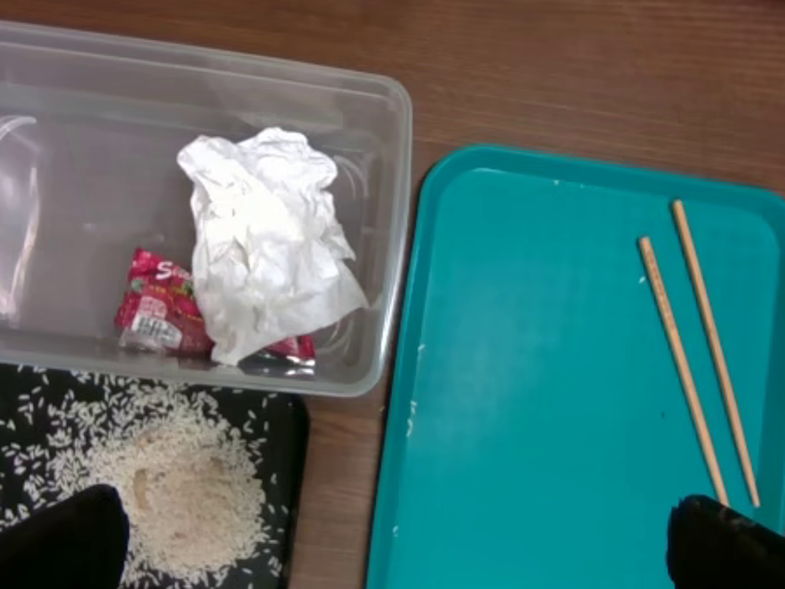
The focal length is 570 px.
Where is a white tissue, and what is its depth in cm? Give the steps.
Position in the image: (277, 289)
Edges: (245, 139), (288, 336)
Size in pixels = sqrt((288 - 245)**2 + (336 - 139)**2) = 202 px
Physical size ~ 13.8 cm
Distance from the camera = focal length * physical size / size in pixels = 570 * 13.8 / 202 = 38.9 cm
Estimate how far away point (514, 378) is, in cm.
42.3
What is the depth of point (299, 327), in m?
0.388
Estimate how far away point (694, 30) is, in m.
0.452
